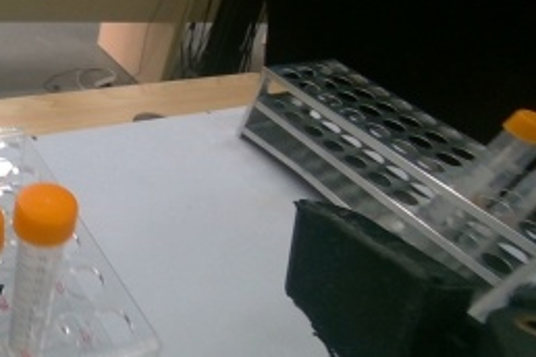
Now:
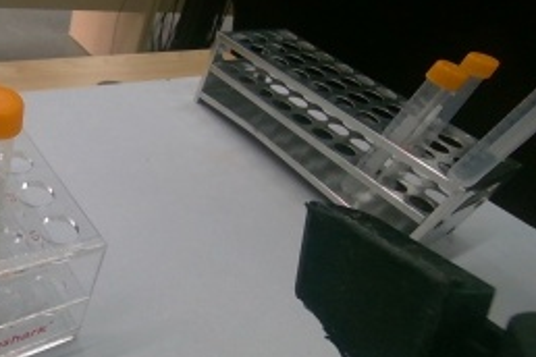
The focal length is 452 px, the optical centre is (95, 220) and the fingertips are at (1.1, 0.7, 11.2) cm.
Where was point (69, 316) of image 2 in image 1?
out of view
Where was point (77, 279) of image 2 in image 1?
out of view
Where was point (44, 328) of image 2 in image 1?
out of view
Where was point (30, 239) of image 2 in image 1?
[81, 339]
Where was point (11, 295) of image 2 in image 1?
out of view
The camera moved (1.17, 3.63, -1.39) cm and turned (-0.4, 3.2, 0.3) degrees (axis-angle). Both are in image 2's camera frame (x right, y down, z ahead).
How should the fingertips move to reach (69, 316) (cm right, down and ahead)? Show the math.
Match in image 1: out of view, so can't triangulate
Estimated depth: about 21.7 cm
Right of the camera = (x - centre x) * depth / focal length = (69 - 95) * 21.7 / 452 = -1.2 cm
Down from the camera = (y - centre y) * depth / focal length = (316 - 220) * 21.7 / 452 = 4.6 cm
From the fingertips = (right, down, depth) - fingertips = (-1.2, 4.6, 21.7) - (1.1, 0.7, 11.2) = (-2.3, 3.9, 10.5) cm
Between the fingers? no
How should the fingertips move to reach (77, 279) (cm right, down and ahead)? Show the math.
Match in image 1: out of view, so can't triangulate
Estimated depth: about 20.0 cm
Right of the camera = (x - centre x) * depth / focal length = (77 - 95) * 20.0 / 452 = -0.8 cm
Down from the camera = (y - centre y) * depth / focal length = (279 - 220) * 20.0 / 452 = 2.6 cm
From the fingertips = (right, down, depth) - fingertips = (-0.8, 2.6, 20.0) - (1.1, 0.7, 11.2) = (-1.9, 1.9, 8.8) cm
Between the fingers? no
